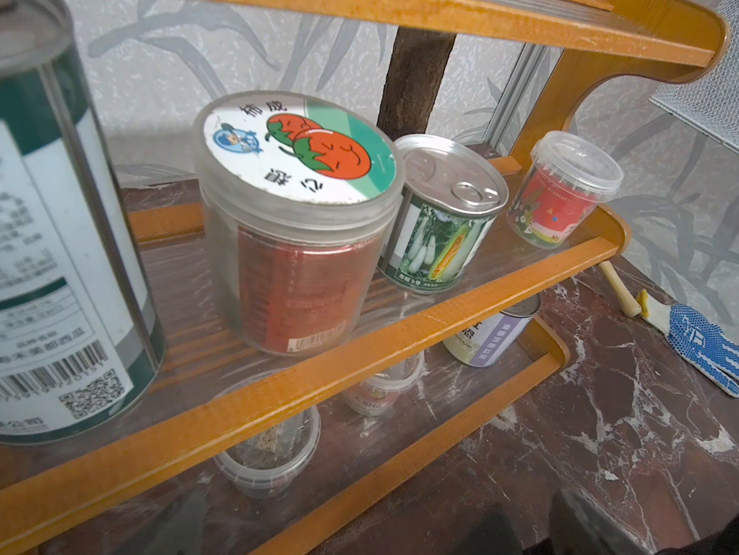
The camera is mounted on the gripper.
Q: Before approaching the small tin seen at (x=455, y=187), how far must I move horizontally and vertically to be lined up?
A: Right 0.047 meters, up 0.055 meters
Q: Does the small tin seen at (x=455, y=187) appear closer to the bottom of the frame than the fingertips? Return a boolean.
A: False
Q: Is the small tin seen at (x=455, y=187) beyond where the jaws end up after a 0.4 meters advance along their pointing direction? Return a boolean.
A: False
